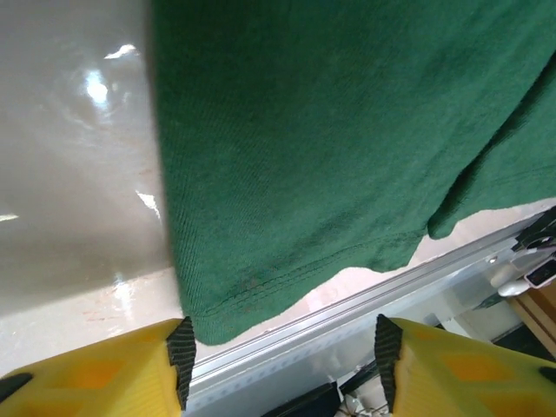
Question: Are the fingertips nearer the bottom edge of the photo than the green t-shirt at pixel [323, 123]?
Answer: yes

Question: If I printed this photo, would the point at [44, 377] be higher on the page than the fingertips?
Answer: no

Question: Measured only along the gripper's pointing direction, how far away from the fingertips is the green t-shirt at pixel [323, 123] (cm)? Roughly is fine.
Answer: approximately 2 cm

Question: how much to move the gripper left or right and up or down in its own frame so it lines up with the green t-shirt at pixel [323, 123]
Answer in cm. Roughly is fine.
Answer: 1 cm right / 5 cm up

